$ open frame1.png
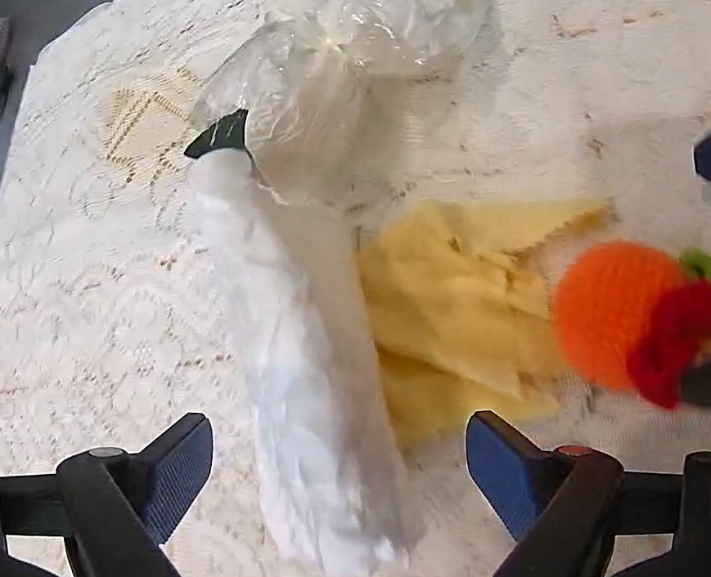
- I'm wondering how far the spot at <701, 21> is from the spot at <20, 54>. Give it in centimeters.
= 155.3
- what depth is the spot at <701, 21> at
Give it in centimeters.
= 22.6
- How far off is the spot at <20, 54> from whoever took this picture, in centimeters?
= 130.1
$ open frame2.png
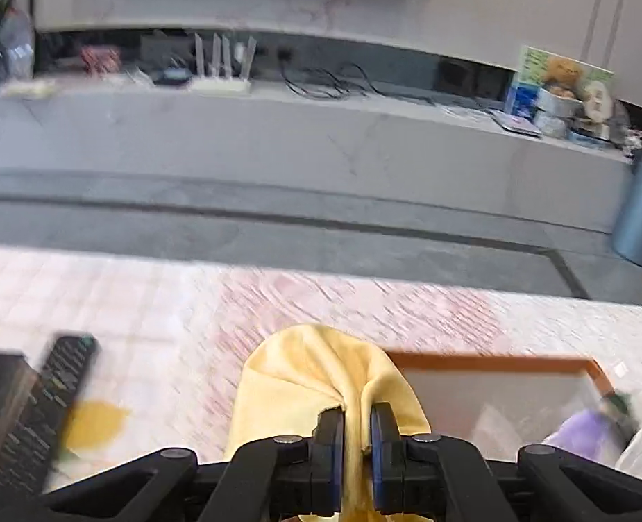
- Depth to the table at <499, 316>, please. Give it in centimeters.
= 53.0
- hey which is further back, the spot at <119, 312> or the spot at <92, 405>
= spot at <119, 312>
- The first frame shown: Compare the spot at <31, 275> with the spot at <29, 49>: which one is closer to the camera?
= spot at <31, 275>
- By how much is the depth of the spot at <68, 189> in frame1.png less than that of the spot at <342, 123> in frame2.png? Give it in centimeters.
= 122.1
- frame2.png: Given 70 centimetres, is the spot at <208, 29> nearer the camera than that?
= no
